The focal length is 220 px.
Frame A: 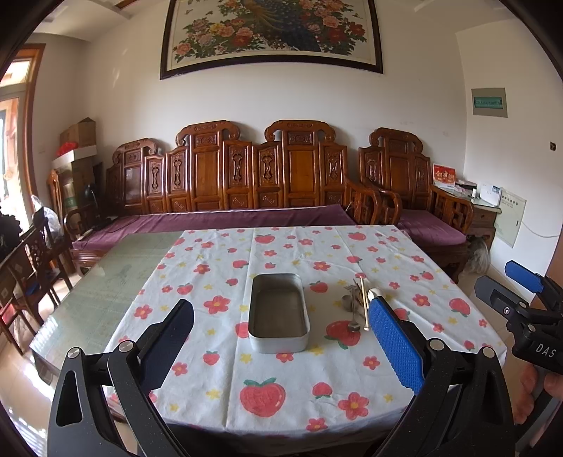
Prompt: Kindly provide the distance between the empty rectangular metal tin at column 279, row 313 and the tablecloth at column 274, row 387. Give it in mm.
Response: 197

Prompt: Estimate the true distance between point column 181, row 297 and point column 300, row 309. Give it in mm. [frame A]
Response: 326

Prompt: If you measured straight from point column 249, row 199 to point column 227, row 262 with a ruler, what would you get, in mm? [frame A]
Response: 922

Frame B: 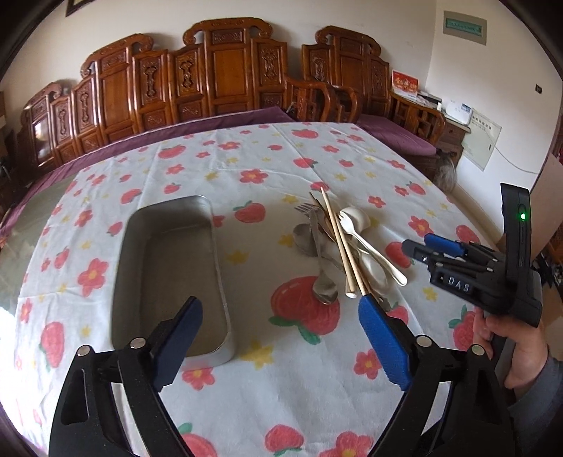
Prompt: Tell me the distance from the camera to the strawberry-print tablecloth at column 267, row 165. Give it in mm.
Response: 438

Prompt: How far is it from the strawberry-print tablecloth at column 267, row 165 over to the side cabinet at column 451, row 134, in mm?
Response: 1561

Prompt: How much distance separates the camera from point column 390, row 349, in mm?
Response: 72

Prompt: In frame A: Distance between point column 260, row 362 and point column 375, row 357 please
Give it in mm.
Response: 235

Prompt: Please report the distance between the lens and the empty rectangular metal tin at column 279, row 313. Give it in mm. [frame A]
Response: 499

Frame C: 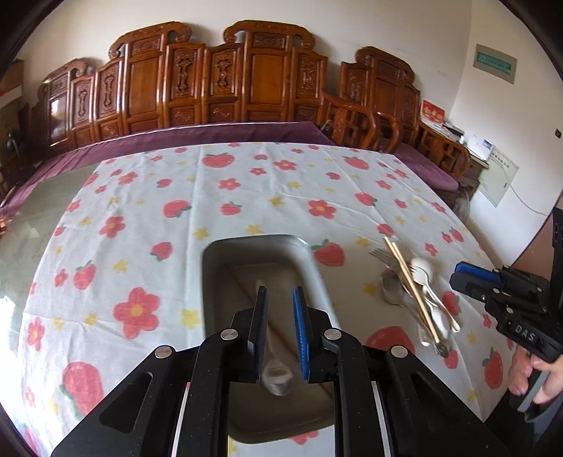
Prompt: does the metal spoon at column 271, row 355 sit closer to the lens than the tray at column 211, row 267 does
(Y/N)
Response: Y

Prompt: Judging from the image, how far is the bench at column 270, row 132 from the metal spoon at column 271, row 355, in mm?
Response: 973

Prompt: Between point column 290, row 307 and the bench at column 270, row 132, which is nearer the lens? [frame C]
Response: point column 290, row 307

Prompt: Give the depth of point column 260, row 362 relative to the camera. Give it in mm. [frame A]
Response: 375

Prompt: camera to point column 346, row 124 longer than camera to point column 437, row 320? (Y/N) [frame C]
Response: Y

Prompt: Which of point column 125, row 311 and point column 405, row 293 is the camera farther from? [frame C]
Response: point column 405, row 293

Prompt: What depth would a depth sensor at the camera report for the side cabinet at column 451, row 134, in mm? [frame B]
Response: 1076

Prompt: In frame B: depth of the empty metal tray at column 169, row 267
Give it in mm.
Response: 257

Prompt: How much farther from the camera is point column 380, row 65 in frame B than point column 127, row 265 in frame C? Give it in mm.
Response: 815

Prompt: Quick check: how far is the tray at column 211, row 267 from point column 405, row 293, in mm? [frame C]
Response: 276

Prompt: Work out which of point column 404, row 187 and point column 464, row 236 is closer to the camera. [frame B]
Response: point column 464, row 236

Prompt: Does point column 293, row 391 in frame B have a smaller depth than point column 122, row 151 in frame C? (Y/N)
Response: Y

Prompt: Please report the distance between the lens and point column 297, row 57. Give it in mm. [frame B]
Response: 998

